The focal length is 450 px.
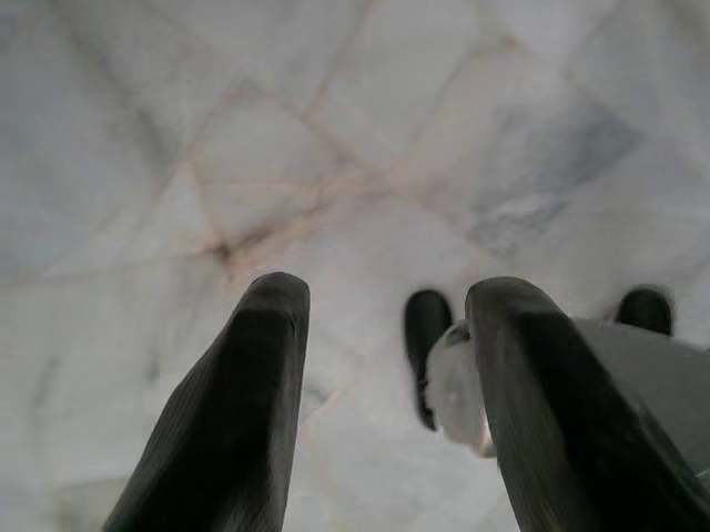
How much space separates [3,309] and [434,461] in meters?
0.667

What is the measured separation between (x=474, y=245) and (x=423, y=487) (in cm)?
35.2

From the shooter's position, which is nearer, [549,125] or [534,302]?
[534,302]

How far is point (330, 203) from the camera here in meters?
0.628

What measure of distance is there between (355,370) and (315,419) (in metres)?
0.091

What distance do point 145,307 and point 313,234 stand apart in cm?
26.4

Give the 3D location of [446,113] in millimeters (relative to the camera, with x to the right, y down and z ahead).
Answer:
(120, -212, 616)

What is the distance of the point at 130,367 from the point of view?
0.652m

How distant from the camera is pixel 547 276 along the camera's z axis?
0.625 meters

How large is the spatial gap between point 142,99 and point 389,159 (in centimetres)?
35.9

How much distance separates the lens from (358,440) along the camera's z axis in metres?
0.643

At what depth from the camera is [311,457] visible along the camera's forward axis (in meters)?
0.646

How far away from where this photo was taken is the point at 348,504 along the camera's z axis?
2.129 feet

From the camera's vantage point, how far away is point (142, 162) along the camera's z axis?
634 mm

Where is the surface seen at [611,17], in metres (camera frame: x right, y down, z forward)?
(0.343, -0.342, 0.608)

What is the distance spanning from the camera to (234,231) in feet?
2.082

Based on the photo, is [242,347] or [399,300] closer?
[242,347]

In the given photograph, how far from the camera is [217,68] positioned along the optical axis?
62.2cm

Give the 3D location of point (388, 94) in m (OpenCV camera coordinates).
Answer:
(0.041, -0.238, 0.617)

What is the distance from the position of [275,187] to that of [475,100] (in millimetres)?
300
